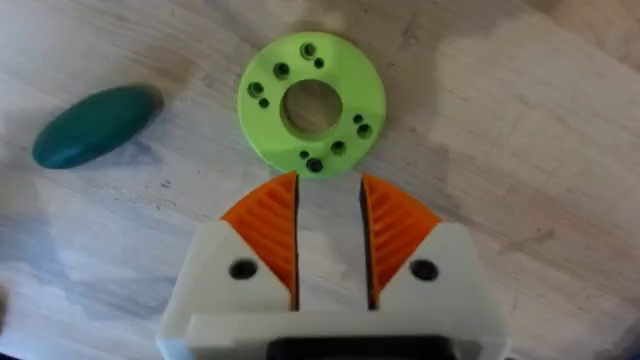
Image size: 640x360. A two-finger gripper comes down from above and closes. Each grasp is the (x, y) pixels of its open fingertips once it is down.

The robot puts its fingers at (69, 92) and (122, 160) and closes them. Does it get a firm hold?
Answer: Yes

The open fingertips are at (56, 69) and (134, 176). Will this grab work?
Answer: Yes

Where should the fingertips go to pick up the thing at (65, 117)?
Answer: [[71, 85], [129, 160]]

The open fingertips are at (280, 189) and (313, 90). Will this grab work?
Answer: Yes

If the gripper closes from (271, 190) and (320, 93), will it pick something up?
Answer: Yes

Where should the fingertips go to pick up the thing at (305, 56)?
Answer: [[225, 82], [308, 103]]

